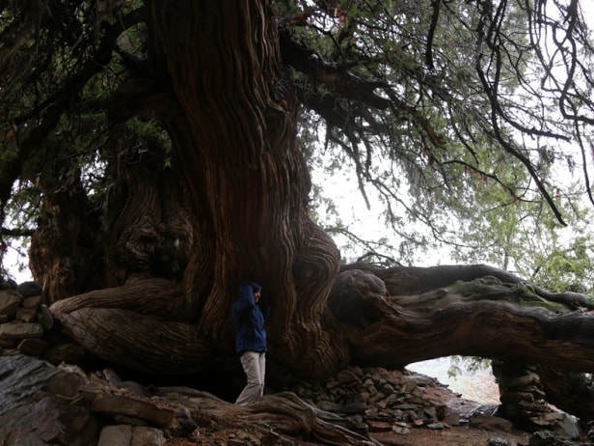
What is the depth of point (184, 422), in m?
4.082
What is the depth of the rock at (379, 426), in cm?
622.1
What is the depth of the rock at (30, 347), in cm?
527.3
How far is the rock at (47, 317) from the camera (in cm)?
551.6
